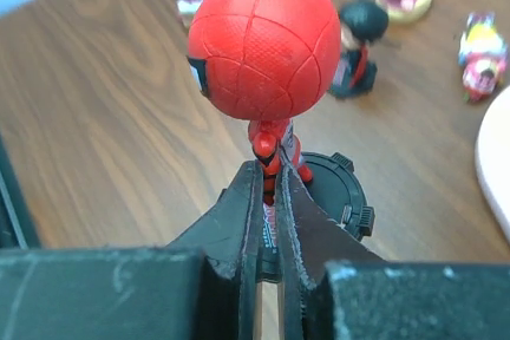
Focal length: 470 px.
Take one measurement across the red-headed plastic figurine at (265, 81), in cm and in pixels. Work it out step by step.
True size: about 3.6 cm
Edges: (219, 109), (339, 38)
Size in pixels = sqrt((339 - 219)^2 + (109 - 38)^2) = 139 px
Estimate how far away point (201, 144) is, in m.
0.446
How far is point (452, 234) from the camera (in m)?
0.363
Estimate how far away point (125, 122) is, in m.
0.475
